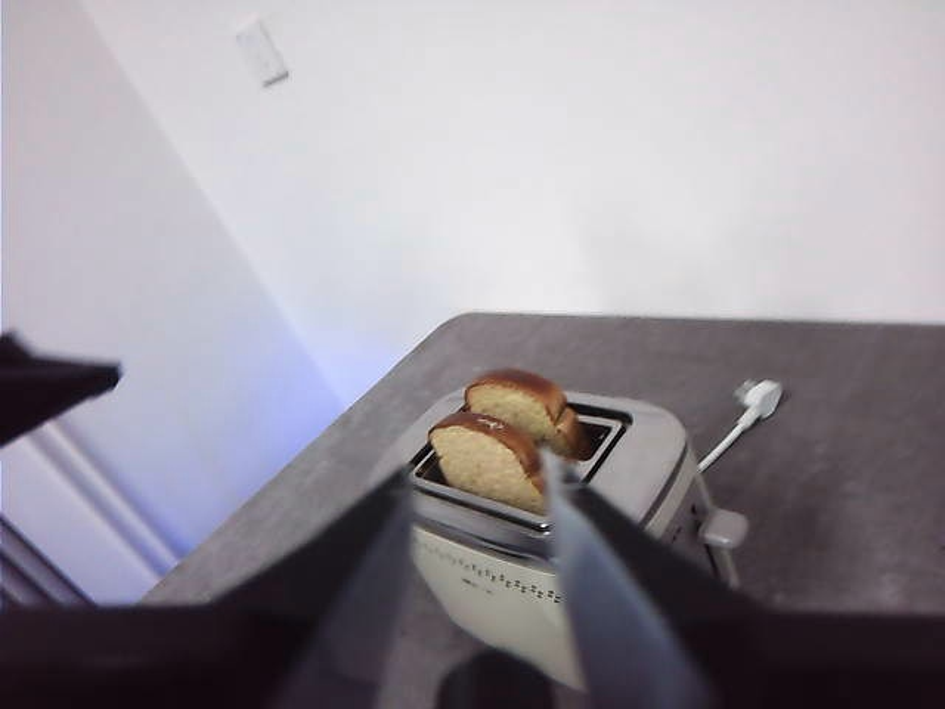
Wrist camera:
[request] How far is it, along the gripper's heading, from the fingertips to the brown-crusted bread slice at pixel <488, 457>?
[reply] 301 mm
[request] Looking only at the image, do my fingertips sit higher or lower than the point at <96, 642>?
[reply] higher
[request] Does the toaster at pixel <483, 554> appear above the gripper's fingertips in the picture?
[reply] no
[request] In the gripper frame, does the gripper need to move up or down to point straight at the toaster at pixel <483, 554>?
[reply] down
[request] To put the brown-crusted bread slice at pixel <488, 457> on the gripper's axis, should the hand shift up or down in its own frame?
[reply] down
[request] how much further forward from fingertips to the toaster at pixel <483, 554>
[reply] 251 mm
